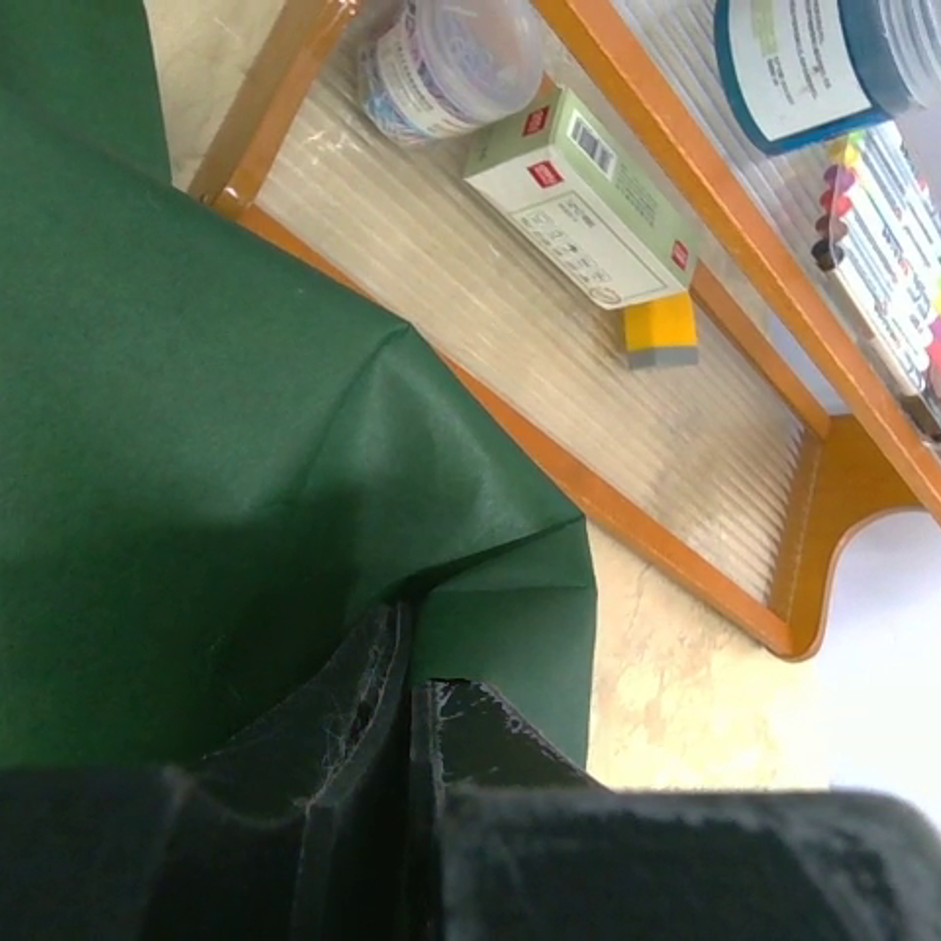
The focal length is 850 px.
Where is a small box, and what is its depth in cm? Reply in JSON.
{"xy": [551, 171], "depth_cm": 36.6}
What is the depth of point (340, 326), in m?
0.159
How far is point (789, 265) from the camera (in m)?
0.304
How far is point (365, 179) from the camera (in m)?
0.367
